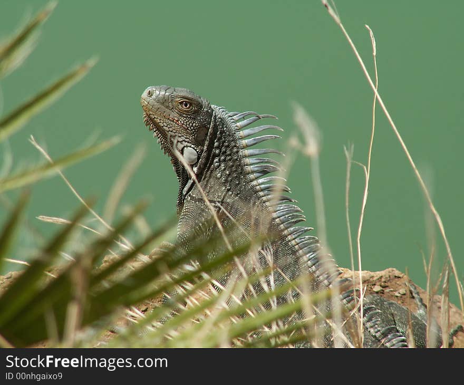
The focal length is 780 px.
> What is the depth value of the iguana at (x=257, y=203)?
62.8 centimeters.
